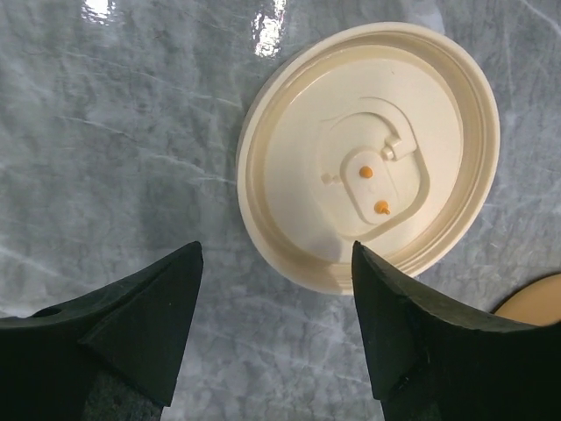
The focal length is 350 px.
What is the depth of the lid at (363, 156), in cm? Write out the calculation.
True size ≈ 11.5 cm
Edges: (238, 193), (498, 118)
Size in pixels = √((498 − 238)² + (193 − 118)²) = 271 px
Distance from the camera = focal length × true size / size in pixels = 350 × 11.5 / 271 = 14.9 cm
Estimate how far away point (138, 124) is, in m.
0.14
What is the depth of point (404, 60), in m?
0.14
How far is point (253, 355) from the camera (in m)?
0.19
